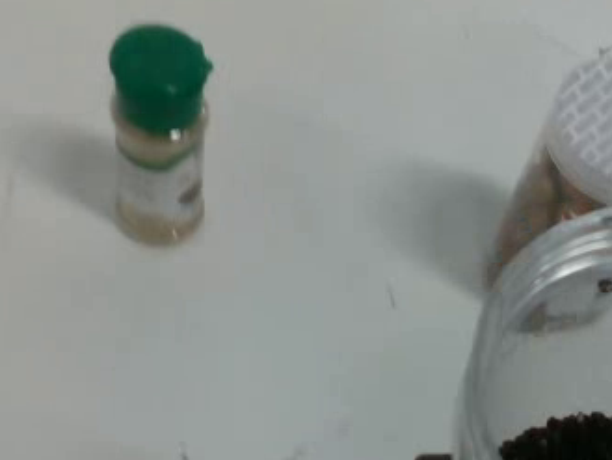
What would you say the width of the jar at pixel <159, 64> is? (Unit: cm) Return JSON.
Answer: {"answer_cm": 3.4}
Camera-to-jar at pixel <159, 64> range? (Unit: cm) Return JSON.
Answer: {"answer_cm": 42.7}
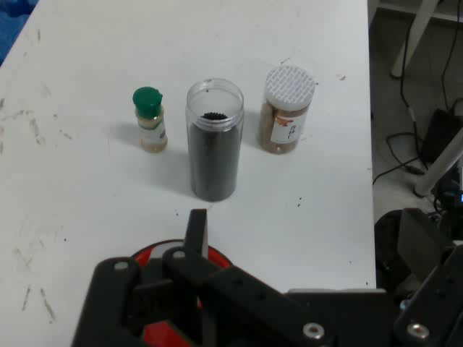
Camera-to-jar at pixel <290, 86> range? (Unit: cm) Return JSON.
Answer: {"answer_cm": 55.7}
